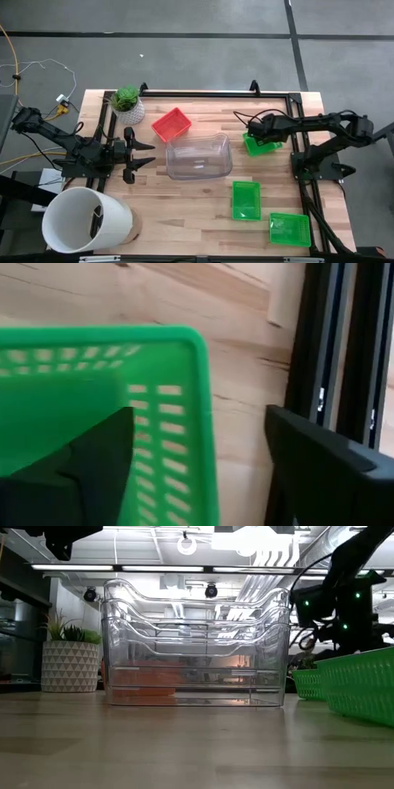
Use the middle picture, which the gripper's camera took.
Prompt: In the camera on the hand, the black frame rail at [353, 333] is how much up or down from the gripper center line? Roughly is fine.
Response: 4 millimetres up

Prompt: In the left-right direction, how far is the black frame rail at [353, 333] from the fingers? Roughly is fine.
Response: 129 millimetres right

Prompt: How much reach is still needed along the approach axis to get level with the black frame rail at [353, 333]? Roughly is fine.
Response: around 122 millimetres

